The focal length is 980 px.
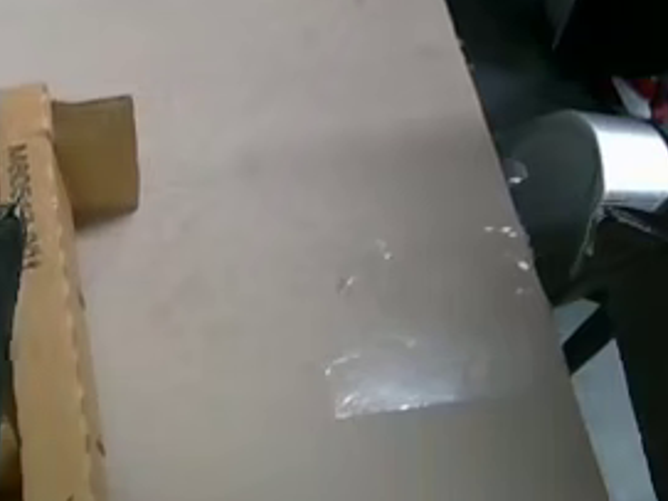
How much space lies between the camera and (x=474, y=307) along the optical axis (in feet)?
1.007

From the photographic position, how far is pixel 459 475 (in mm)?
277

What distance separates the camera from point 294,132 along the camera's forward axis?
13.15 inches

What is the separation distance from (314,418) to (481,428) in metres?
0.047

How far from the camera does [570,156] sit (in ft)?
1.566

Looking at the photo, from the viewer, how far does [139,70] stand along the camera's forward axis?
34.0 cm

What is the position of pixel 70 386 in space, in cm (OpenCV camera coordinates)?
(-6.4, 3.3, 23.5)

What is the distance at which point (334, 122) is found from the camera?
13.37 inches

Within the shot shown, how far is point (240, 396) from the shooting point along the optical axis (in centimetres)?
27.9

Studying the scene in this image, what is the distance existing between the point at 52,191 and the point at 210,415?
7.7cm

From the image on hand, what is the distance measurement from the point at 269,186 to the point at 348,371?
0.069m

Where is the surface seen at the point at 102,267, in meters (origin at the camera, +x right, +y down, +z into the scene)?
(-0.071, 0.005, 0.295)

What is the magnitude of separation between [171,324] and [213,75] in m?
0.101

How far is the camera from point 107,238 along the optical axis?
30.0 cm

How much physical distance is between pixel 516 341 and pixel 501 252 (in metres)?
0.031

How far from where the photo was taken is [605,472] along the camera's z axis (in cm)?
28.5

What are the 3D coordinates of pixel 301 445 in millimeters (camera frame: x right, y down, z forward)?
(-9, 53, 274)

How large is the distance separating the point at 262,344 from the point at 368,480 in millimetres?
49
